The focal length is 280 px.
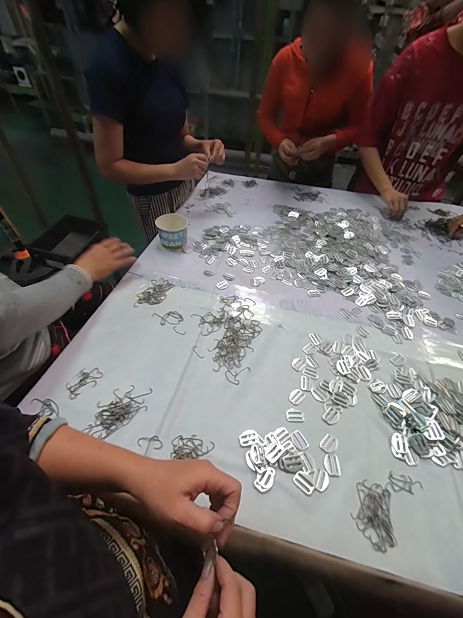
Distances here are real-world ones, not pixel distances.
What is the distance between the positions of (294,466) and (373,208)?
3.387 ft

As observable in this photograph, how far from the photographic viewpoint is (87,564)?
23.8 centimetres

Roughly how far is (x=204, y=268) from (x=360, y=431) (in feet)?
1.804

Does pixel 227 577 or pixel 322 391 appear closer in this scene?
pixel 227 577

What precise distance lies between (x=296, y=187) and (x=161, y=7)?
2.425 ft

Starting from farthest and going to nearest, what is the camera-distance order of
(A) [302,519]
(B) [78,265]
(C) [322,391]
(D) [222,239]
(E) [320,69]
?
1. (E) [320,69]
2. (D) [222,239]
3. (B) [78,265]
4. (C) [322,391]
5. (A) [302,519]

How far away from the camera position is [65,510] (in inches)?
9.57

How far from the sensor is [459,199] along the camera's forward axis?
4.893ft

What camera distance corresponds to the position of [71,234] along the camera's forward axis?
152.3 cm

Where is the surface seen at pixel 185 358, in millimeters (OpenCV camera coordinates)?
(-97, 104, 581)

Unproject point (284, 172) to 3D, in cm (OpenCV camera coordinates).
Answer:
(24.0, -62.4, 125.9)

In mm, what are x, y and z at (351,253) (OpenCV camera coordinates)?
(362, -166, 831)

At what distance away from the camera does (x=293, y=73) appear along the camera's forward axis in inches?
43.48

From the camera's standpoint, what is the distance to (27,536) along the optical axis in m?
0.209

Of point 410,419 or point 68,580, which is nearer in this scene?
point 68,580

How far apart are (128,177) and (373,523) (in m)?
1.020

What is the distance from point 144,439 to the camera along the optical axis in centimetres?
46.5

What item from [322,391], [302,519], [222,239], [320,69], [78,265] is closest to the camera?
[302,519]

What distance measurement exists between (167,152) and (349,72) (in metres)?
0.716

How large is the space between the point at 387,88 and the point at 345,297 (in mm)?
883

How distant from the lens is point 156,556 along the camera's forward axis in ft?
1.291

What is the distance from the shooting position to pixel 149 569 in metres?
0.364

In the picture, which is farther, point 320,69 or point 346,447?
point 320,69
